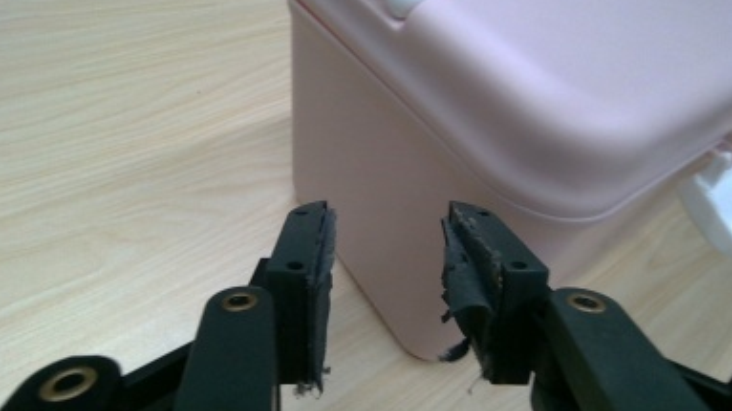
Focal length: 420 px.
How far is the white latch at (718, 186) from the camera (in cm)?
15.3
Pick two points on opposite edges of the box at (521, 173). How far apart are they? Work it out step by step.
True span ~ 17.3 cm
Endpoints: (295, 173), (681, 173)
Span in pixels = 681 - 295 = 386 px
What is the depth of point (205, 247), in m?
0.23
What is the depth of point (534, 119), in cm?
10.2
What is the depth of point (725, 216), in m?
0.14
